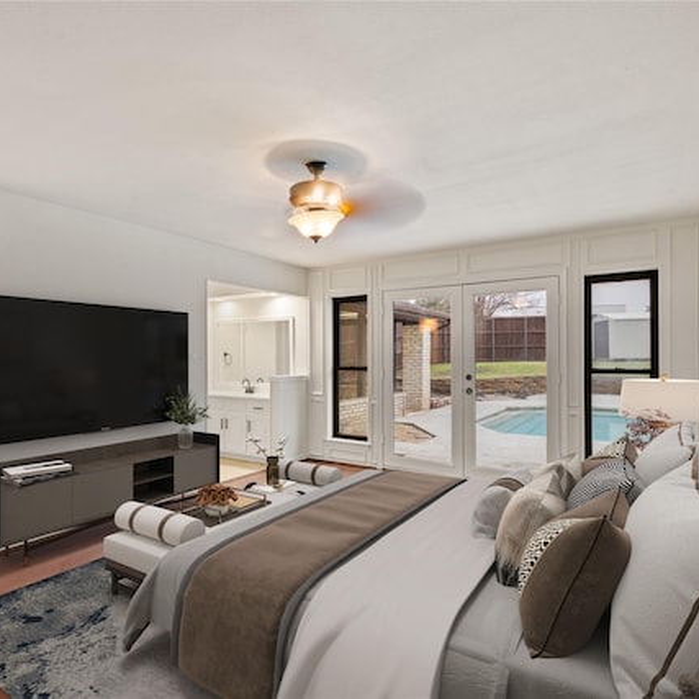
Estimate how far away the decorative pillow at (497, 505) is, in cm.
217.4
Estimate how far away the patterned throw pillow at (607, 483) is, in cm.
197.9
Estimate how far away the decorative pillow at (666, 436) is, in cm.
244.4
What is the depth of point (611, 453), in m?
2.416
